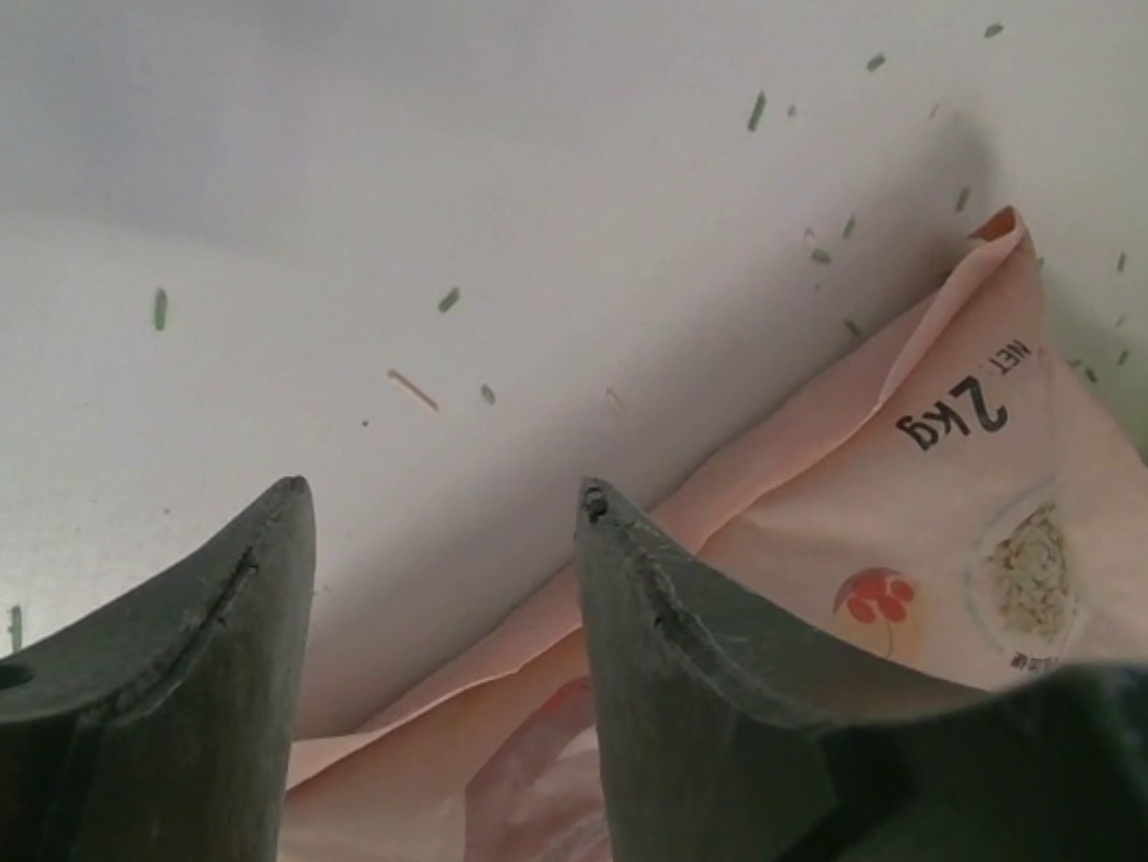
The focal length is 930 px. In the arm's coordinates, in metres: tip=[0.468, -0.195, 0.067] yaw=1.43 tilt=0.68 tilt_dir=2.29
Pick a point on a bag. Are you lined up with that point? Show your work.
Bag: pixel (943, 512)
Spot straight below the gripper: (323, 386)
Gap right in the image ≈ 0.147 m
Gap up in the image ≈ -0.045 m
Image right, in the arm's axes = (cos(yaw), sin(yaw)) = (cos(1.43), sin(1.43)) = (0.140, 0.990)
Image up, in the arm's axes = (-sin(yaw), cos(yaw)) = (-0.990, 0.140)
Move = gap right · image right + gap up · image up = 0.147 · (0.140, 0.990) + (-0.045) · (-0.990, 0.140) = (0.065, 0.139) m
Target = tip + move = (0.468, -0.195) + (0.065, 0.139) = (0.533, -0.056) m
Distance to move = √(0.065² + 0.139²) = 0.153 m
Lined up (within 0.02 m)? 0.153 ≥ 0.02, so no
